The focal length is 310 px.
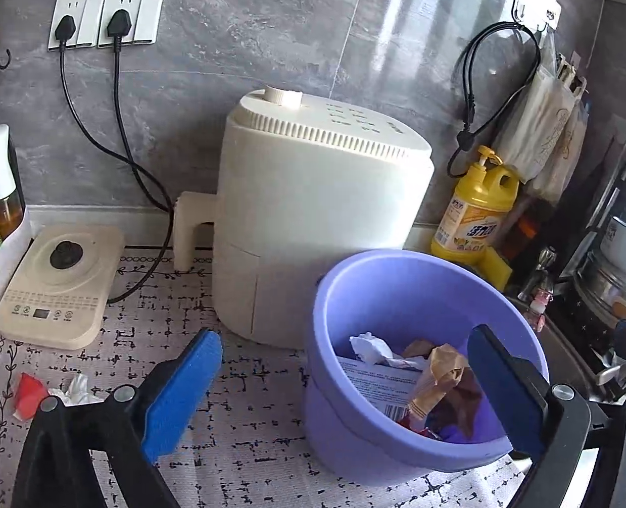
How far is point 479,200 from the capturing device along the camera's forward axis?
49.2 cm

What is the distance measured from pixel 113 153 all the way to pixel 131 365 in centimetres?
27.1

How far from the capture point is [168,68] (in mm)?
325

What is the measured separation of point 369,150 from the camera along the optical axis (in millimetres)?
223

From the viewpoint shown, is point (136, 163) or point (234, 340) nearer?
point (234, 340)

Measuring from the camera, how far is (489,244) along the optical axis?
57.7 centimetres

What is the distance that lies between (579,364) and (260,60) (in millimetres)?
747

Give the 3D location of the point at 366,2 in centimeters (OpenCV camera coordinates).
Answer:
(6.4, -34.8, 32.2)

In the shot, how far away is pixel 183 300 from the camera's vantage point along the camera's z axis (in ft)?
1.256

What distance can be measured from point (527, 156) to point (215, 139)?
1.759ft

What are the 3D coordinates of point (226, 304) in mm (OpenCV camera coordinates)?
(-96, 56, 332)

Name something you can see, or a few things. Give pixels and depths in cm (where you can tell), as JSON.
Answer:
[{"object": "red scrap", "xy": [30, 394]}, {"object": "white air fryer", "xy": [313, 217], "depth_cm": 25.0}, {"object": "crumpled white tissue", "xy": [76, 386]}, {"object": "lilac plastic bin", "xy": [343, 429]}]

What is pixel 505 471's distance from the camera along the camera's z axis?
0.799 ft

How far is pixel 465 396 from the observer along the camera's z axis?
0.233m

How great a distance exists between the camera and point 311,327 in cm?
18.6

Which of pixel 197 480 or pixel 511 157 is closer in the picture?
pixel 197 480

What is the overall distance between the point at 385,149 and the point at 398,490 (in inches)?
12.53

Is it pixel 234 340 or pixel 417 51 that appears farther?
pixel 417 51
